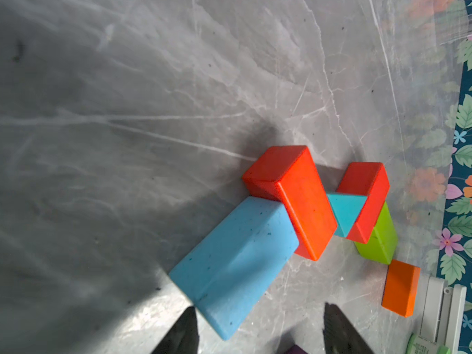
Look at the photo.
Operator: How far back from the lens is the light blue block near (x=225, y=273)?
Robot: 0.096 m
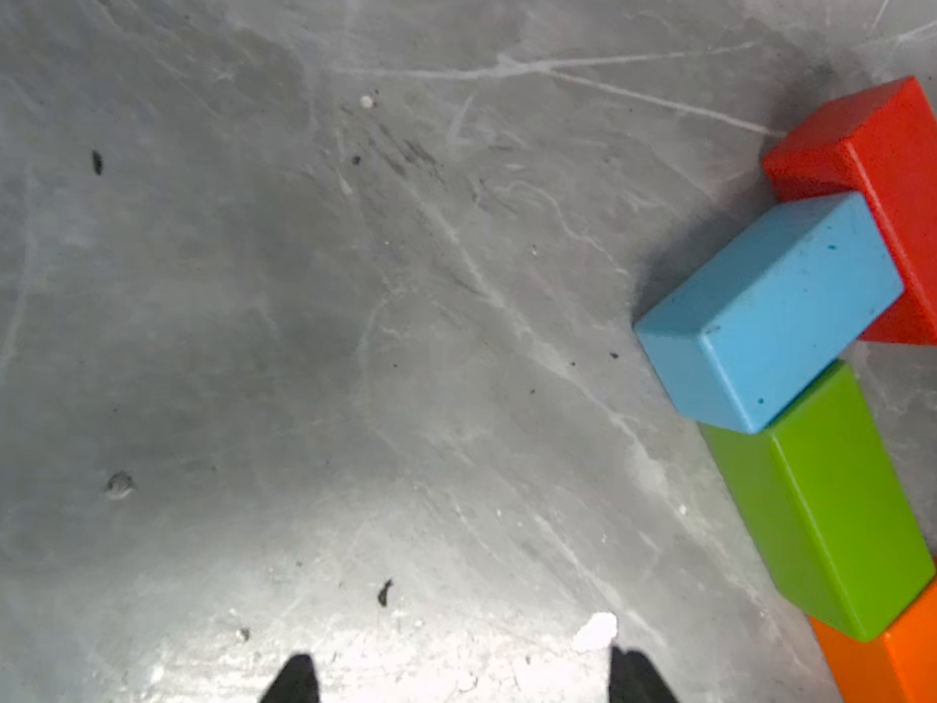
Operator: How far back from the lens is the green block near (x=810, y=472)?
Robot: 0.163 m
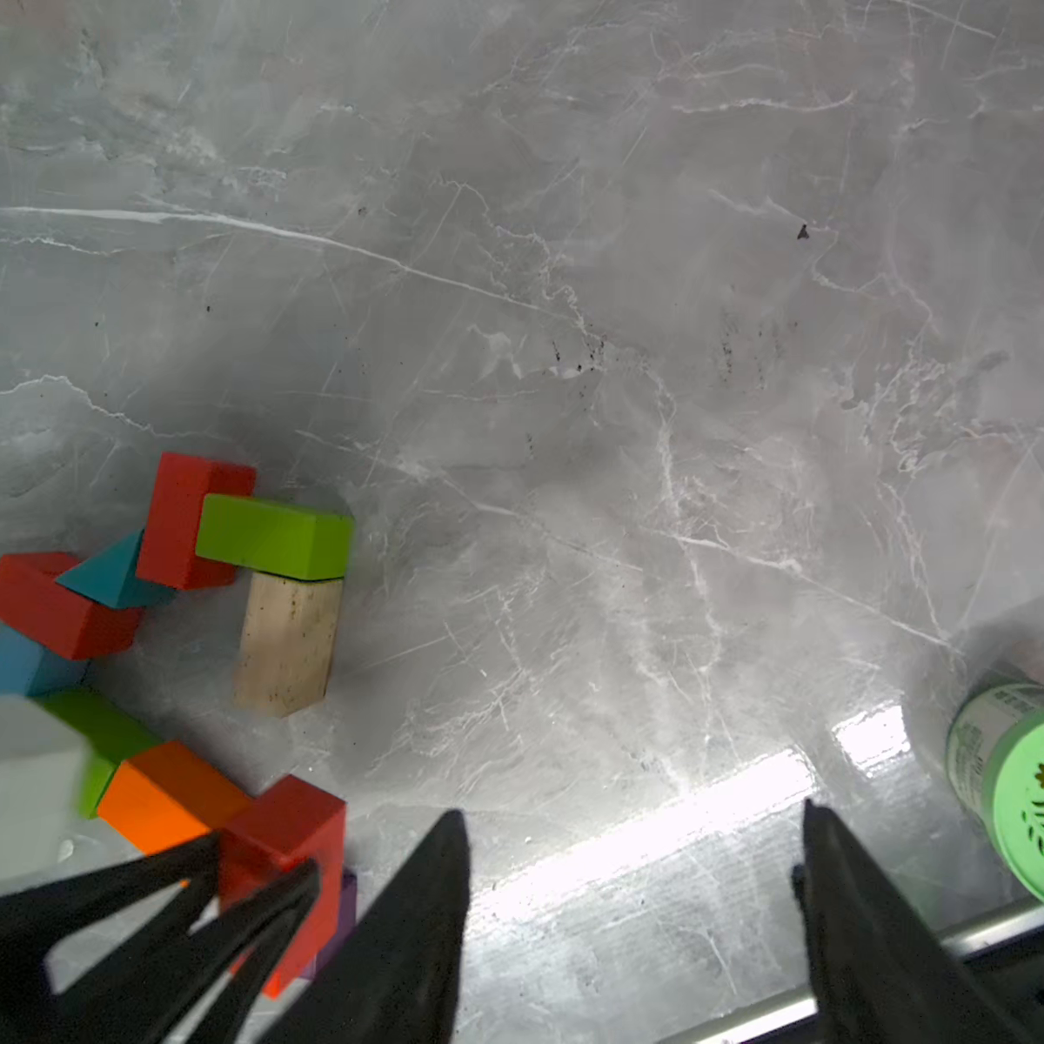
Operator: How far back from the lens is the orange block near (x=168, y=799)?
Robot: 0.285 m
